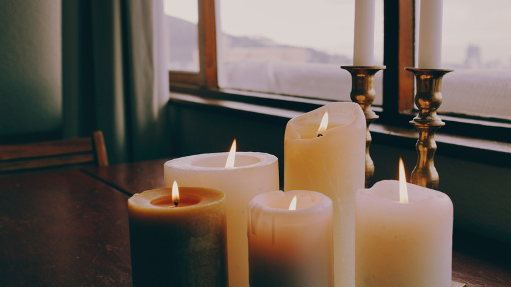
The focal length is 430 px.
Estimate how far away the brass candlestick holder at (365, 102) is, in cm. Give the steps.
Edges: (365, 66), (365, 187)
Actual size ≈ 15.0 cm
Apparent size = 187 − 66 = 121 px
Distance from the camera = focal length × actual size / apparent size = 430 × 15.0 / 121 = 53.3 cm
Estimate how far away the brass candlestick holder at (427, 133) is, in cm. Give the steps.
Edges: (429, 68), (424, 186)
Actual size ≈ 13.5 cm
Apparent size = √((429 − 424)² + (186 − 68)²) = 118 px
Distance from the camera = focal length × actual size / apparent size = 430 × 13.5 / 118 = 49.2 cm
